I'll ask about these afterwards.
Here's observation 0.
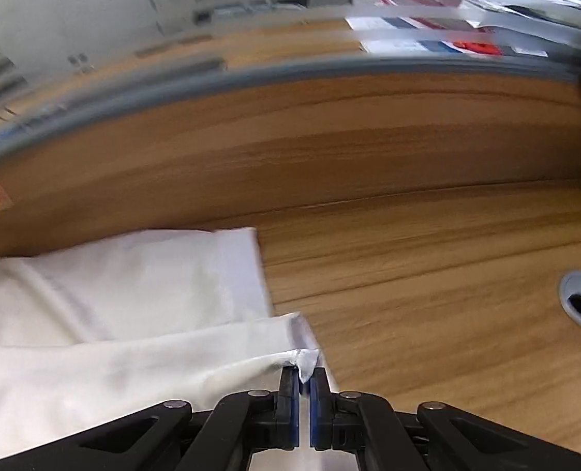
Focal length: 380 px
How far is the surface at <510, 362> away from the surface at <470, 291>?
Approximately 6.0 centimetres.
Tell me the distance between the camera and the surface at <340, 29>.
Approximately 24.3 centimetres.
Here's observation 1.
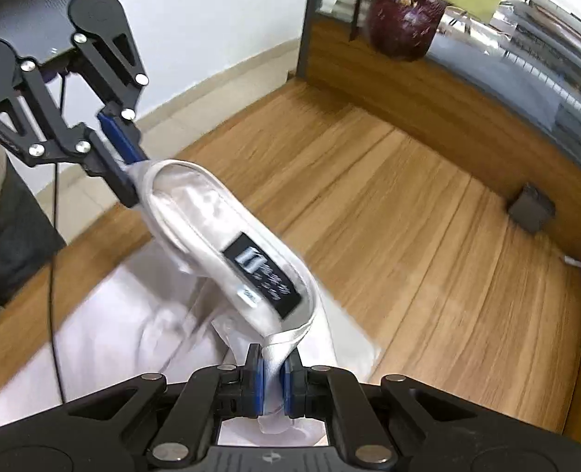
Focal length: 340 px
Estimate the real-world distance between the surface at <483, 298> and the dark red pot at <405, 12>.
Approximately 33.4 centimetres.
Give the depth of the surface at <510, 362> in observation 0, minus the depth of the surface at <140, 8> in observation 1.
-82.1 centimetres.
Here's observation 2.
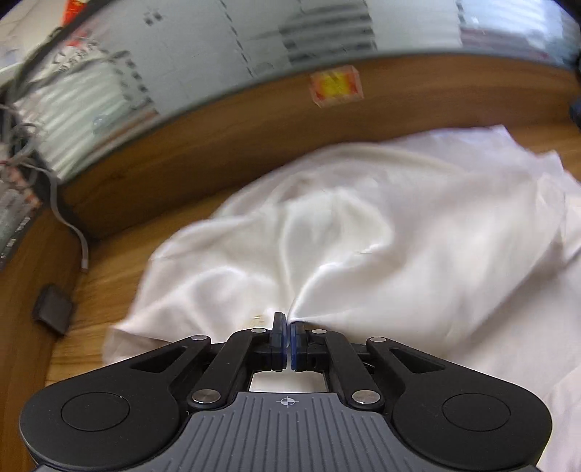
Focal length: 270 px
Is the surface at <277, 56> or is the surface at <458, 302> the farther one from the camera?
The surface at <277, 56>.
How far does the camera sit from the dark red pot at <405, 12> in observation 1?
Approximately 31.9 centimetres.
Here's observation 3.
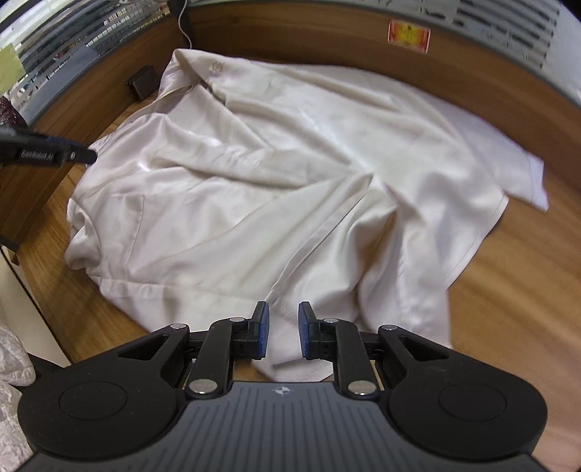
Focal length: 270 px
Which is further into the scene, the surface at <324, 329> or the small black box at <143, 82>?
The small black box at <143, 82>.
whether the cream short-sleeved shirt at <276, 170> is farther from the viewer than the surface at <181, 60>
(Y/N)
N.
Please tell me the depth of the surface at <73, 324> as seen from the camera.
Approximately 24.3 centimetres.
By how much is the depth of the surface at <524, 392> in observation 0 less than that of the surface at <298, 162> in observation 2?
8.5 centimetres.
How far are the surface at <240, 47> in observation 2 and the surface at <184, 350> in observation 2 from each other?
Approximately 31.6 centimetres.
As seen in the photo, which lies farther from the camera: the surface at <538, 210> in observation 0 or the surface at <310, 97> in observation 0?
The surface at <538, 210> in observation 0.
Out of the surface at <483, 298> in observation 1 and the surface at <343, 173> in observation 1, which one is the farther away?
The surface at <343, 173> in observation 1.
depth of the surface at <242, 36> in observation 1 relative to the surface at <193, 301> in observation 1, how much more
Approximately 135.9 centimetres.
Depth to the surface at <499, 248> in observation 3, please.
Approximately 21.0 centimetres.
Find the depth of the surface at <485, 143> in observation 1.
Approximately 40.2 centimetres.
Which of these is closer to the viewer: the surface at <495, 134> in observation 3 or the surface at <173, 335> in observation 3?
The surface at <173, 335> in observation 3.
